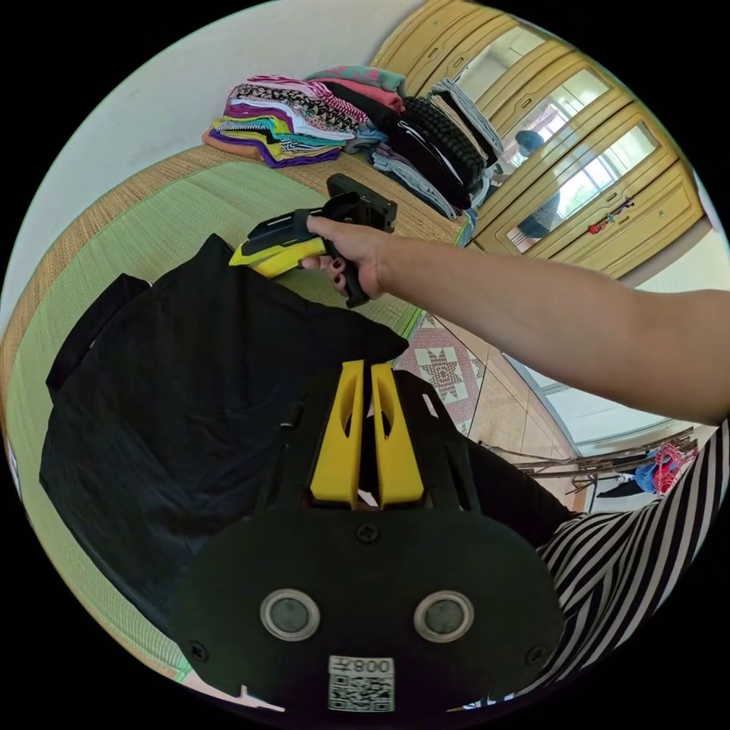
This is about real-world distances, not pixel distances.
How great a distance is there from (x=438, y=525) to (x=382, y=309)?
0.316 metres

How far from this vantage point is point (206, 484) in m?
0.167

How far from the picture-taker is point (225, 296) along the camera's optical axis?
235mm

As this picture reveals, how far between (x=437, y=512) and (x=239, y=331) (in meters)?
0.269

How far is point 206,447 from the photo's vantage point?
0.181 metres

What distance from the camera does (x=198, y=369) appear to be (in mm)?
201

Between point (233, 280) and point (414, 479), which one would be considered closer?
point (414, 479)

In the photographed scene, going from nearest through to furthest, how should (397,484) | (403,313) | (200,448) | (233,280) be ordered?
1. (397,484)
2. (200,448)
3. (233,280)
4. (403,313)

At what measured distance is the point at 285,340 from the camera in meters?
0.248

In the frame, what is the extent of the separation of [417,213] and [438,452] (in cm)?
71.8

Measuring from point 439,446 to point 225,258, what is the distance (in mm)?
357

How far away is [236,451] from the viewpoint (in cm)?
19.3

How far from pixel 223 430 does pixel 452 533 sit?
0.772 ft

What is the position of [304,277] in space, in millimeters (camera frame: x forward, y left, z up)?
(297, 97, 146)

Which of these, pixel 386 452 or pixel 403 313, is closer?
pixel 386 452

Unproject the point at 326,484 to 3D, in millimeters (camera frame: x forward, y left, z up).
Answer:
(65, 14, -37)

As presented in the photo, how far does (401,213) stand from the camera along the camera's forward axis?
0.507m

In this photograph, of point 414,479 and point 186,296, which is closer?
point 414,479

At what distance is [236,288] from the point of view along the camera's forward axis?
0.798ft

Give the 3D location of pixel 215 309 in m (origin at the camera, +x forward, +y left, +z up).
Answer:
(0.226, 0.197, 0.082)

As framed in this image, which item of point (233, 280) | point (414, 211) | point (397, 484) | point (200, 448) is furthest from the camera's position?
point (414, 211)

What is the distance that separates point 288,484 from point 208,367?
8.55 inches

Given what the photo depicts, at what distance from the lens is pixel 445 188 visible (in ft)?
1.870
